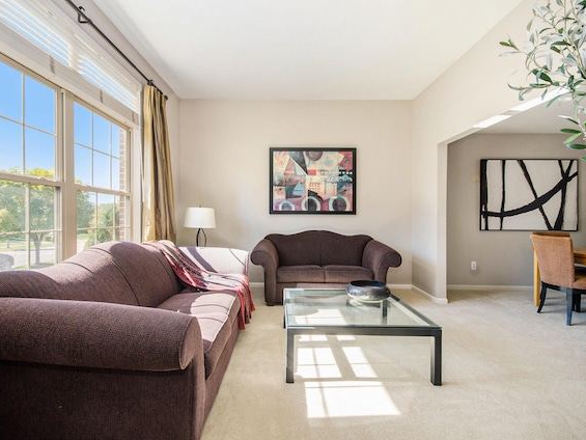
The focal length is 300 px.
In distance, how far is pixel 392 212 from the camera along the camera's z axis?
453cm

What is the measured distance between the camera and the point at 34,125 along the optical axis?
6.16ft

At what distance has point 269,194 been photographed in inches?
173

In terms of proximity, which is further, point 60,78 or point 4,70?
point 60,78

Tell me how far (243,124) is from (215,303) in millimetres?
3031

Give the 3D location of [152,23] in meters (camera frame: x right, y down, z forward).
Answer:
(-1.24, -1.73, 2.60)

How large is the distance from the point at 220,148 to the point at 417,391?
375cm

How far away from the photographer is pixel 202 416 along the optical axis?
53.3 inches

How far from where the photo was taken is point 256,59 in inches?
128

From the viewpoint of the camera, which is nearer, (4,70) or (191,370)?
(191,370)

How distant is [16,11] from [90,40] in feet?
2.04

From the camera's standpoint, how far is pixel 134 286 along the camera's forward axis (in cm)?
202

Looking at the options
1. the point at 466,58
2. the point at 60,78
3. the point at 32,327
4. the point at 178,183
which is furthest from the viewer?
the point at 178,183

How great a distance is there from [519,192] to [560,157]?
79cm

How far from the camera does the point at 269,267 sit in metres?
3.50

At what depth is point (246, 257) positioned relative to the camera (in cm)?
316

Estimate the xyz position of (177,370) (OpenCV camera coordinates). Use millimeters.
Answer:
(-467, 610, 1196)

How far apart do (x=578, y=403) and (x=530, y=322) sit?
1559 mm

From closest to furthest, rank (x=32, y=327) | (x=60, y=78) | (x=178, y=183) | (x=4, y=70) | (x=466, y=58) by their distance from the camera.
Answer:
(x=32, y=327)
(x=4, y=70)
(x=60, y=78)
(x=466, y=58)
(x=178, y=183)

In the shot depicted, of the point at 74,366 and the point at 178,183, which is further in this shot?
the point at 178,183

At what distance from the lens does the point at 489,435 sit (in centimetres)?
153

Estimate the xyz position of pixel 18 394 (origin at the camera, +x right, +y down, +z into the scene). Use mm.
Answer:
(-1115, 708, 1168)

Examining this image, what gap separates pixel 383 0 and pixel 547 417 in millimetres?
2943
